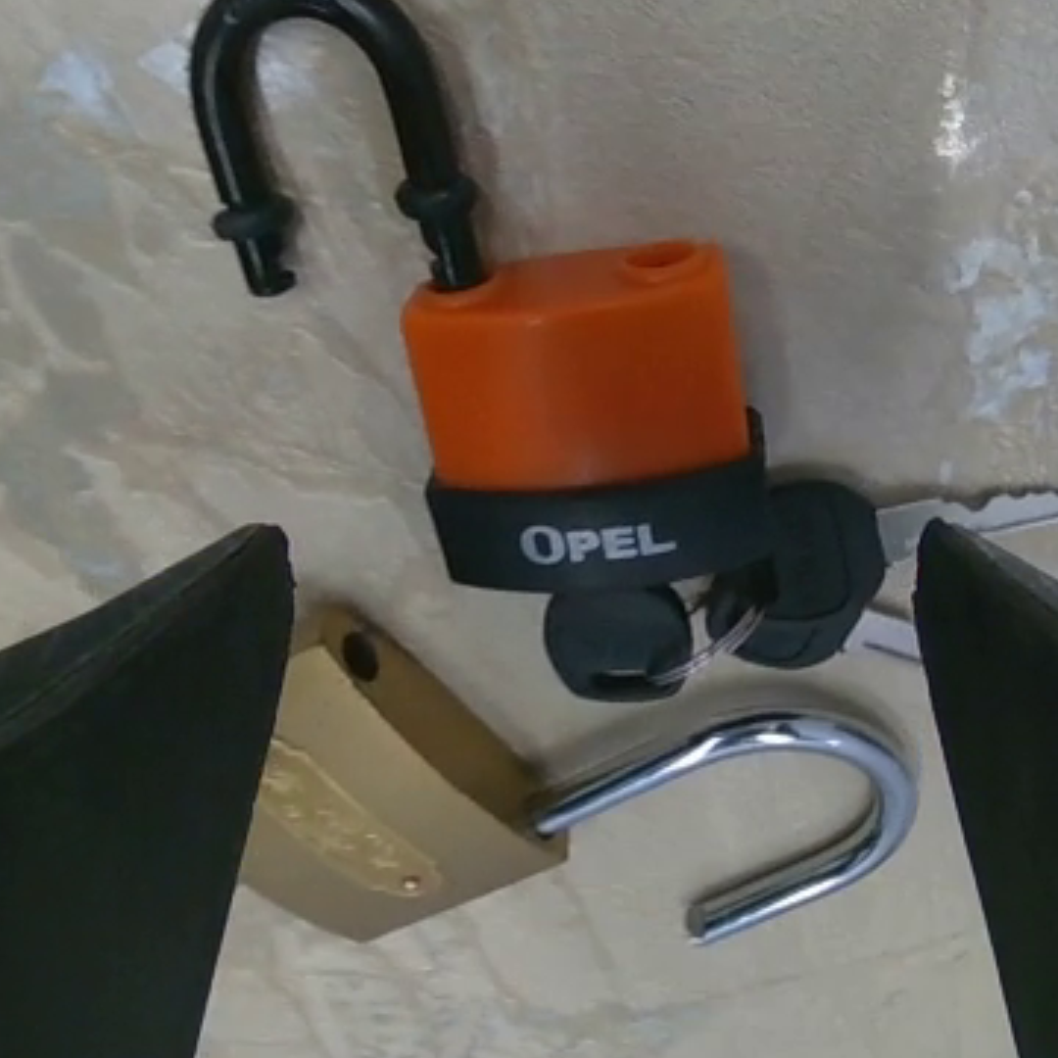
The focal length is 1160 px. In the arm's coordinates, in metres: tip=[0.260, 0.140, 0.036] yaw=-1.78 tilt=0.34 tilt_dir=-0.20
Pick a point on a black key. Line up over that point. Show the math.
Black key: at (609, 642)
Spot straight below the gripper: (600, 540)
Offset right in the image ≈ 0.001 m
Offset up in the image ≈ -0.025 m
Image right, in the arm's axes = (cos(yaw), sin(yaw)) = (cos(-1.78), sin(-1.78)) = (-0.208, -0.978)
Image up, in the arm's axes = (-sin(yaw), cos(yaw)) = (0.978, -0.208)
Move = offset right × image right + offset up × image up = 0.001 × (-0.208, -0.978) + (-0.025) × (0.978, -0.208) = (-0.025, 0.004) m
Goal = tip + move = (0.260, 0.140) + (-0.025, 0.004) = (0.235, 0.144) m
Distance to move = √((-0.025)² + 0.004²) = 0.025 m
Lined up already (within 0.02 m)? 0.025 ≥ 0.02, so no
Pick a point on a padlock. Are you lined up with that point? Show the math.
Padlock: at (401, 815)
Spot straight below the gripper: (600, 540)
Offset right in the image ≈ -0.035 m
Offset up in the image ≈ -0.068 m
Image right, in the arm's axes = (cos(yaw), sin(yaw)) = (cos(-1.78), sin(-1.78)) = (-0.208, -0.978)
Image up, in the arm's axes = (-sin(yaw), cos(yaw)) = (0.978, -0.208)
Move = offset right × image right + offset up × image up = -0.035 × (-0.208, -0.978) + (-0.068) × (0.978, -0.208) = (-0.059, 0.048) m
Goal = tip + move = (0.260, 0.140) + (-0.059, 0.048) = (0.201, 0.188) m
Distance to move = √((-0.059)² + 0.048²) = 0.076 m
Lined up (within 0.02 m)? 0.076 ≥ 0.02, so no
